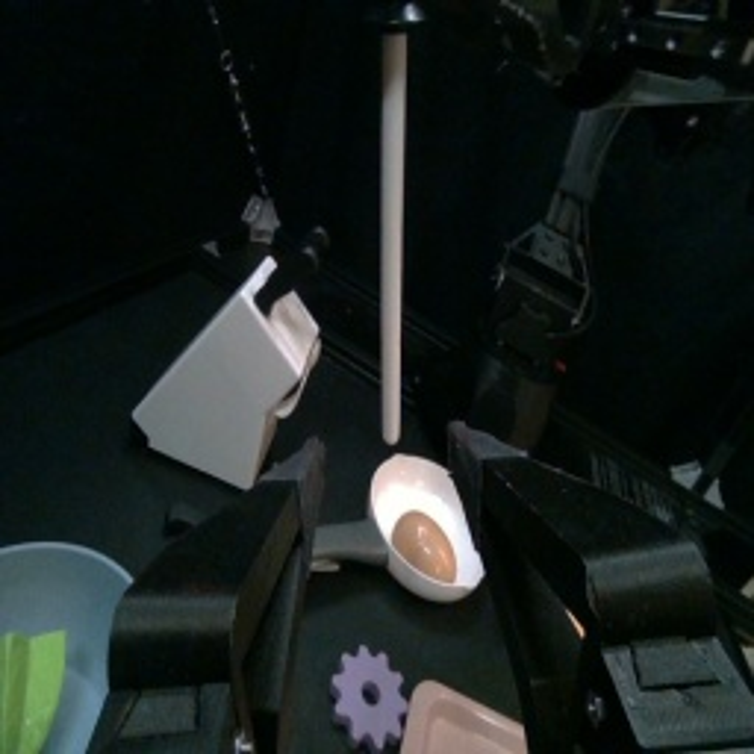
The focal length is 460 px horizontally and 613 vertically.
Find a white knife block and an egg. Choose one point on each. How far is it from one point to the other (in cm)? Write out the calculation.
White knife block: at (228, 369), depth ≈ 38.2 cm
Egg: at (419, 531), depth ≈ 41.1 cm
Gap in the image plane ≈ 19.4 cm
Depth gap = 41.1 - 38.2 = 2.9 cm
Distance = sqrt(gap in the image plane^2 + depth gap^2) = sqrt(19.4^2 + 2.9^2) = 19.6 cm
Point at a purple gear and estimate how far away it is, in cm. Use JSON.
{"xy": [369, 696], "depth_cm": 33.0}
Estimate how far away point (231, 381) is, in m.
0.384
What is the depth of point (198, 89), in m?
0.576
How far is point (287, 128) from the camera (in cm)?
78.9
